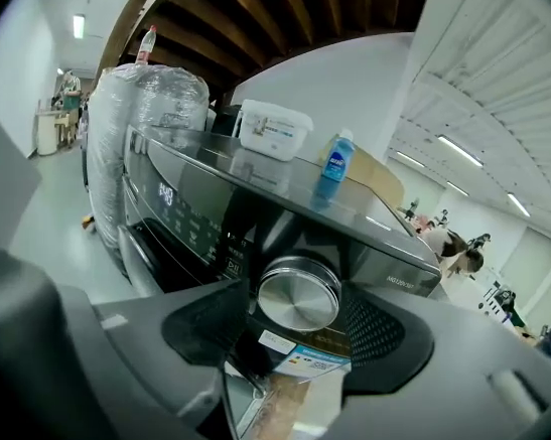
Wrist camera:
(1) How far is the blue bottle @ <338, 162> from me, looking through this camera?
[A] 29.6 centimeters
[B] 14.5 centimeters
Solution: A
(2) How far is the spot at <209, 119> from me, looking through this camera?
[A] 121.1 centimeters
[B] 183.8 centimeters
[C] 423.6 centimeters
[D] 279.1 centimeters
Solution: A
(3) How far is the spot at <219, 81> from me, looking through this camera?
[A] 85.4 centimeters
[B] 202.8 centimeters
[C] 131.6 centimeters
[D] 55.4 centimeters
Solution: C
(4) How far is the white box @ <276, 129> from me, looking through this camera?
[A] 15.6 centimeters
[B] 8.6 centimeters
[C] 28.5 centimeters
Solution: C
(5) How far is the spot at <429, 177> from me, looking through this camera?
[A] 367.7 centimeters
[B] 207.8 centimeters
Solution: A
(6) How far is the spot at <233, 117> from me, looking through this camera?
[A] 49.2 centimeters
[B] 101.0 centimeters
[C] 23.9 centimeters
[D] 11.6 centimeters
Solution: B
